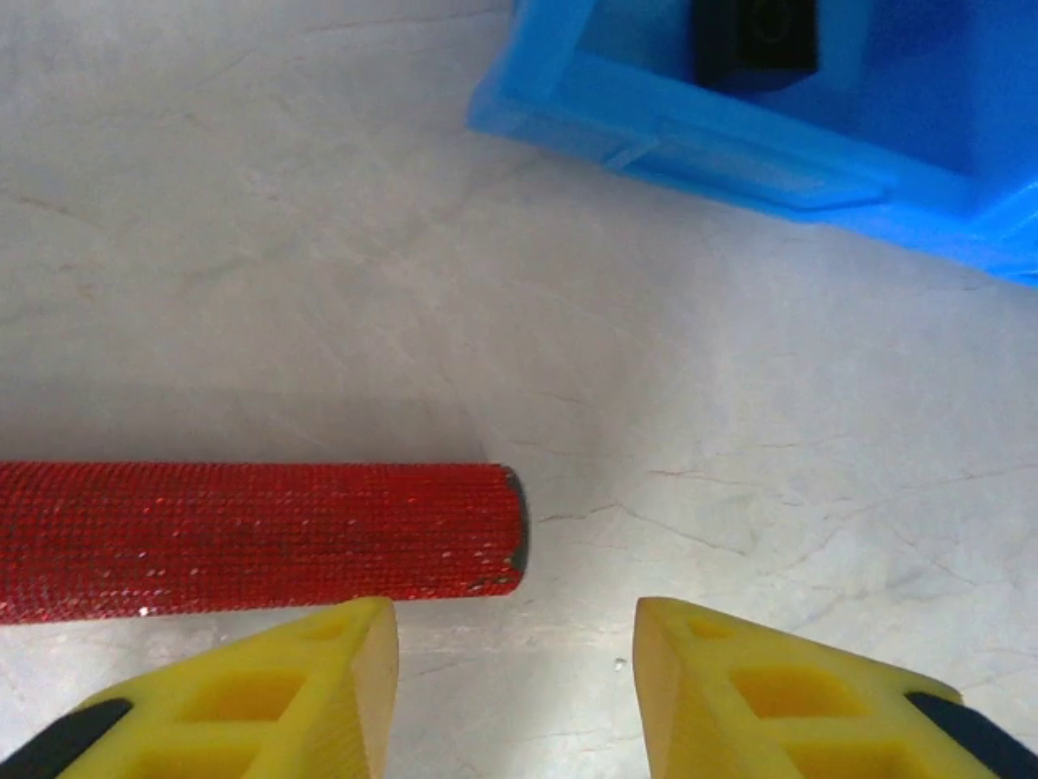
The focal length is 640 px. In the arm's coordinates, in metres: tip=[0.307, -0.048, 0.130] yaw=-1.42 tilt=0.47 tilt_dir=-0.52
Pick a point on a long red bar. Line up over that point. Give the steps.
Long red bar: at (261, 541)
Going straight down, the gripper lands at: (422, 499)
Offset right in the image ≈ -0.041 m
Offset up in the image ≈ -0.007 m
Image right, in the arm's axes = (cos(yaw), sin(yaw)) = (cos(-1.42), sin(-1.42)) = (0.150, -0.989)
Image up, in the arm's axes = (-sin(yaw), cos(yaw)) = (0.989, 0.150)
Move = offset right × image right + offset up × image up = -0.041 × (0.150, -0.989) + (-0.007) × (0.989, 0.150) = (-0.013, 0.039) m
New position = tip + move = (0.307, -0.048) + (-0.013, 0.039) = (0.294, -0.009) m
Distance to move = √((-0.013)² + 0.039²) = 0.041 m
Already lined up (within 0.02 m)? 0.041 ≥ 0.02, so no
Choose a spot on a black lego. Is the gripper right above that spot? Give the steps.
Black lego: at (761, 33)
Going straight down, the gripper lands at: (422, 499)
Offset right in the image ≈ 0.103 m
Offset up in the image ≈ 0.133 m
Image right, in the arm's axes = (cos(yaw), sin(yaw)) = (cos(-1.42), sin(-1.42)) = (0.150, -0.989)
Image up, in the arm's axes = (-sin(yaw), cos(yaw)) = (0.989, 0.150)
Move = offset right × image right + offset up × image up = 0.103 × (0.150, -0.989) + 0.133 × (0.989, 0.150) = (0.147, -0.082) m
New position = tip + move = (0.307, -0.048) + (0.147, -0.082) = (0.454, -0.130) m
Distance to move = √(0.147² + (-0.082)²) = 0.168 m
Lined up (within 0.02 m)? 0.168 ≥ 0.02, so no
